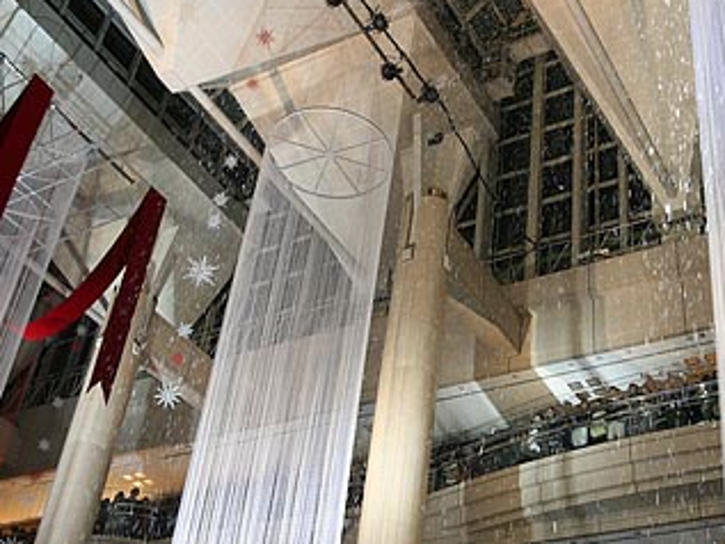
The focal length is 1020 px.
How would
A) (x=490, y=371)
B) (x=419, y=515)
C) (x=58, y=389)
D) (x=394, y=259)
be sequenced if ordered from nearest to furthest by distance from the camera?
(x=419, y=515) < (x=394, y=259) < (x=490, y=371) < (x=58, y=389)

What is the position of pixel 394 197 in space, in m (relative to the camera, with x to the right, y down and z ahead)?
(0.47, -1.07, 14.88)

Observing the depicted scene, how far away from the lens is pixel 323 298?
11228mm

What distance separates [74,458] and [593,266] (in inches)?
359

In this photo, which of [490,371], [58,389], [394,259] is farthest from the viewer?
[58,389]

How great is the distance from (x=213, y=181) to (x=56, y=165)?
313cm

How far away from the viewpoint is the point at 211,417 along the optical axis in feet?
35.6

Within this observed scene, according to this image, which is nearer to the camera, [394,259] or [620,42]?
[620,42]

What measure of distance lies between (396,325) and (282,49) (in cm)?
381

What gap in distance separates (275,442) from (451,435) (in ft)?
33.5

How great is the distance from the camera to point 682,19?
40.8 feet

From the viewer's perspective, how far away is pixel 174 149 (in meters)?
17.0

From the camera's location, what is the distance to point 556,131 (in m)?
21.4

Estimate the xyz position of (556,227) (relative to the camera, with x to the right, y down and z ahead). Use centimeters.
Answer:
(384, -88, 2013)

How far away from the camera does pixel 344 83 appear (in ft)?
44.6

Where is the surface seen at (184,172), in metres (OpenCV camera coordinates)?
(-2.88, -1.60, 17.00)

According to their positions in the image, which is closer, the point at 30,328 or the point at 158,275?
the point at 30,328

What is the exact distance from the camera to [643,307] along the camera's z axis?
16.9m

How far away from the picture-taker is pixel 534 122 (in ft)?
70.3

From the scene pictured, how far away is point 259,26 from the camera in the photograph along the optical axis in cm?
1301

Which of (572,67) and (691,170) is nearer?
(572,67)

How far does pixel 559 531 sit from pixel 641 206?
675 cm

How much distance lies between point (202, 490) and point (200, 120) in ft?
28.4
